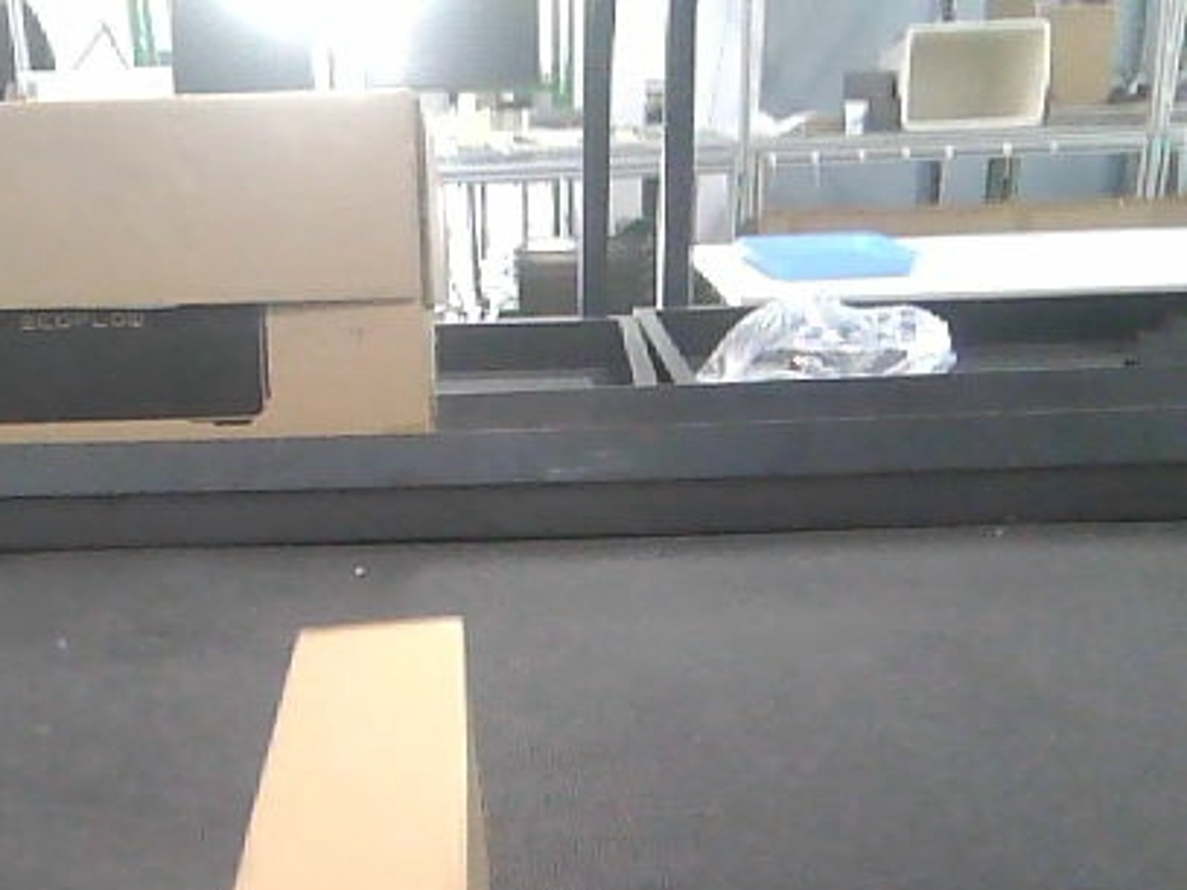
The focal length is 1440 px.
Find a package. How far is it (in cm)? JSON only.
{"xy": [797, 337], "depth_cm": 172.7}
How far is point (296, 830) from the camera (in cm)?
35.4
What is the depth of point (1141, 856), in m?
0.599
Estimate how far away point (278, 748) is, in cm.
39.7
